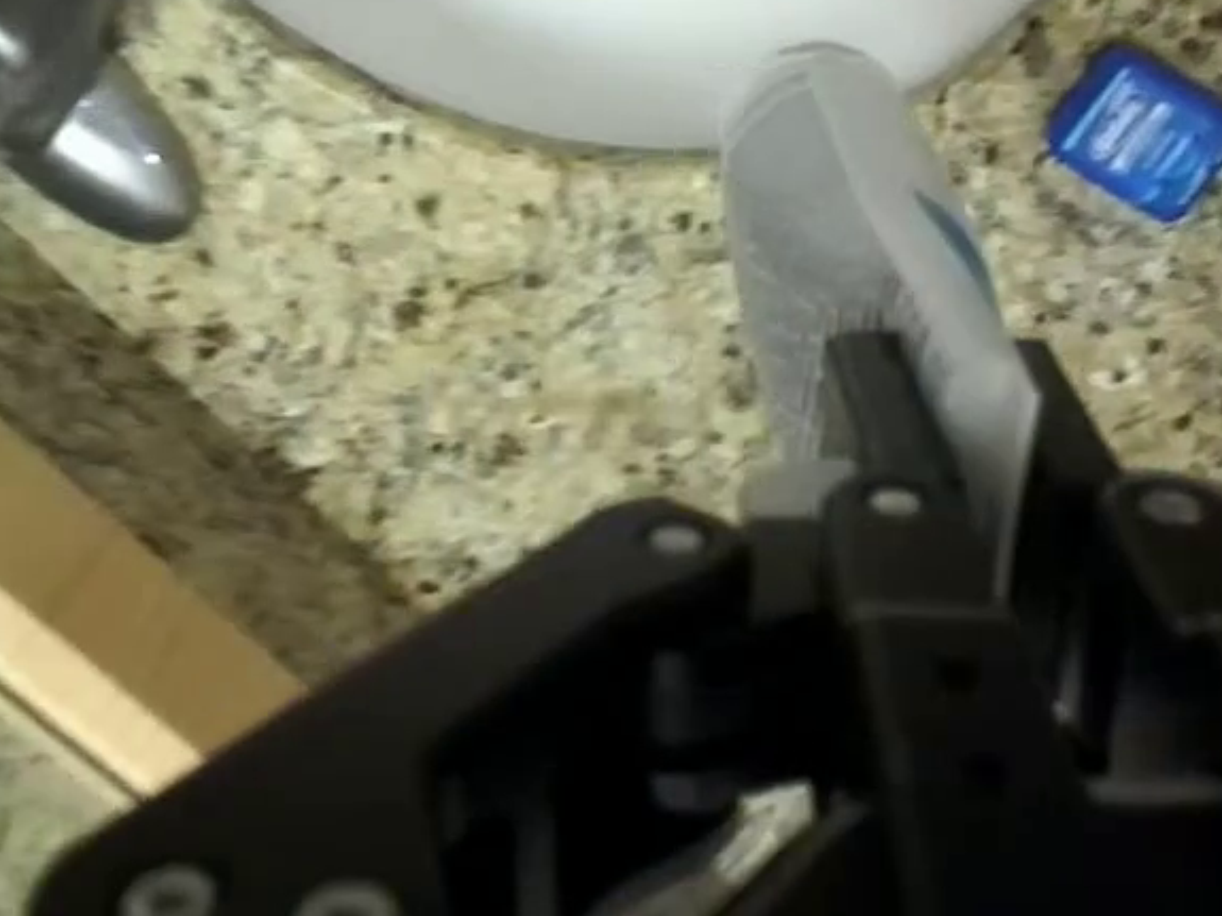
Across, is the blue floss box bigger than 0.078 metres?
no
